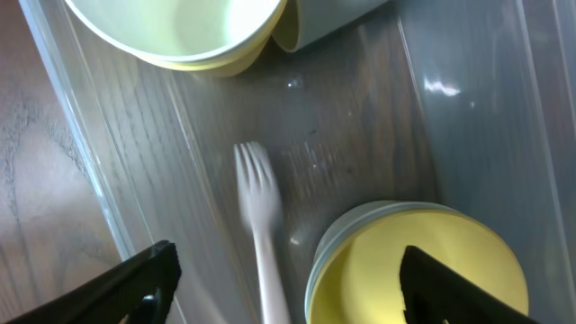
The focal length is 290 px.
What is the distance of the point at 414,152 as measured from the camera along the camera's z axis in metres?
0.215

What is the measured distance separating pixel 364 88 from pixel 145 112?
0.154 m

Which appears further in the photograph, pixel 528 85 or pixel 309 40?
pixel 528 85

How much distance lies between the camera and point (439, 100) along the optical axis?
0.212 metres

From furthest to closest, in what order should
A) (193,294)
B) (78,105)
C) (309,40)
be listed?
(193,294)
(78,105)
(309,40)

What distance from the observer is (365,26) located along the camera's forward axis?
202 millimetres

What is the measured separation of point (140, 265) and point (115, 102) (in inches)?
6.35

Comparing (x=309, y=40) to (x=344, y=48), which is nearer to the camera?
(x=309, y=40)

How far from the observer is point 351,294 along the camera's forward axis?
20.6 cm

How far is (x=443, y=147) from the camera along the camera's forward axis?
21.6cm

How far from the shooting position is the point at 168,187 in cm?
20.7

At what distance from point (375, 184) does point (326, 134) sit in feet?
0.172

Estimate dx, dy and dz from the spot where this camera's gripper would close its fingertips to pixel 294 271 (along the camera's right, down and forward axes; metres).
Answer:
(0.007, 0.049, 0.125)

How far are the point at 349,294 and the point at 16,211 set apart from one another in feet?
0.789

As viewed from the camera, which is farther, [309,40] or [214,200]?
[214,200]

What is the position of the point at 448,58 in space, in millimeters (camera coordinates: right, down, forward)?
(117, -73, 208)

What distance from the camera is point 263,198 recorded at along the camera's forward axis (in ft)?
0.695

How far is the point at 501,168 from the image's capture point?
22.1 centimetres

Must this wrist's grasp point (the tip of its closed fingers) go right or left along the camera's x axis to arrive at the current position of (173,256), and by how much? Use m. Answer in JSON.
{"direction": "left", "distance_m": 0.036}

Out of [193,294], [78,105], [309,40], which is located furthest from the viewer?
[193,294]

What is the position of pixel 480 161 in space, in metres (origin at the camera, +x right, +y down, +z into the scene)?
(0.147, 0.001, 0.219)

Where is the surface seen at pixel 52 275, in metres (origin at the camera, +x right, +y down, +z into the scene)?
(-0.168, 0.083, 0.209)

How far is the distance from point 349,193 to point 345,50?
102 mm

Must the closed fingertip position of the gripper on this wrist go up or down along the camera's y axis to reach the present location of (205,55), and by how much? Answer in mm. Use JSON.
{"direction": "up", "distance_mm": 69}

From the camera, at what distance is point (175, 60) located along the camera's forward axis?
0.305 ft

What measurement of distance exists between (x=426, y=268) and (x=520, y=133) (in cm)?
20.4

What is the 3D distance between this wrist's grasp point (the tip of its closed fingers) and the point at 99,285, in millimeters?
52
